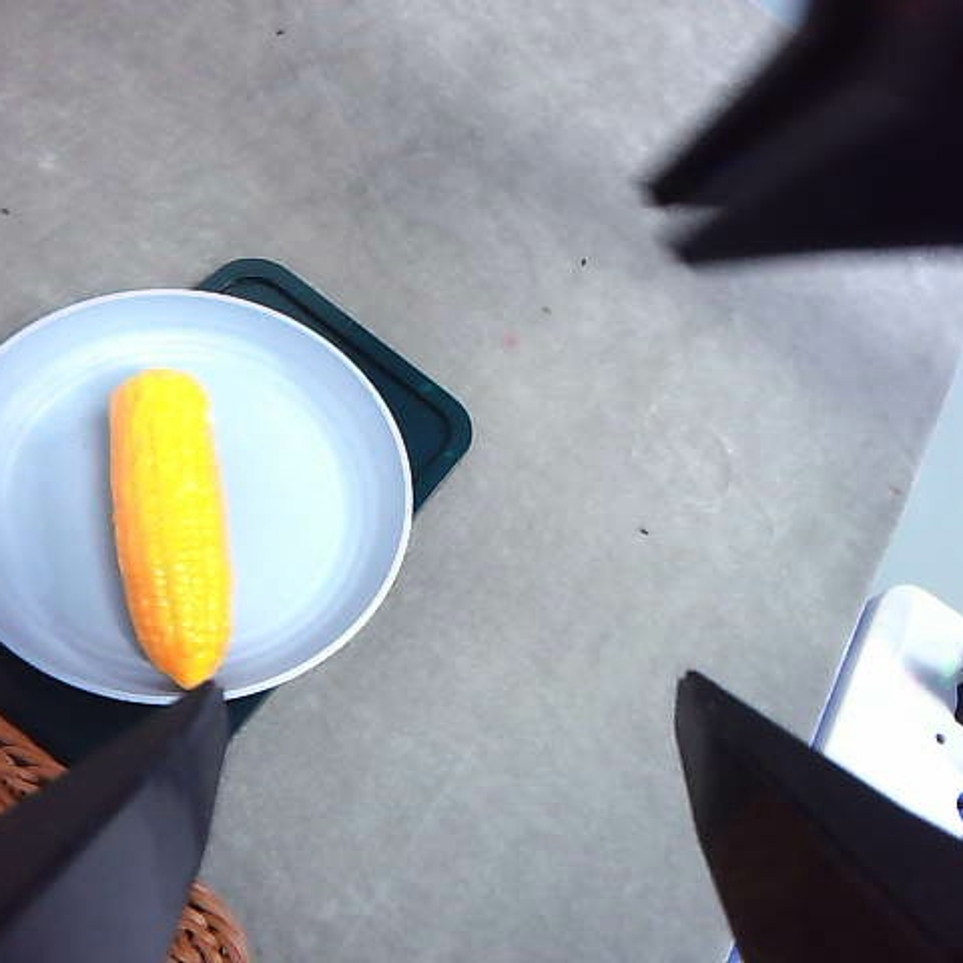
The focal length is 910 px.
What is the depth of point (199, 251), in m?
0.504
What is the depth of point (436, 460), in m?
0.482
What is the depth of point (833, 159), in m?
0.199
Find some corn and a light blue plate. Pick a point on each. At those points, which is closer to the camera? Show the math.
Corn: at (165, 480), depth ≈ 39.5 cm
Light blue plate: at (307, 436), depth ≈ 46.3 cm
Comparison: 39.5 < 46.3
Answer: corn
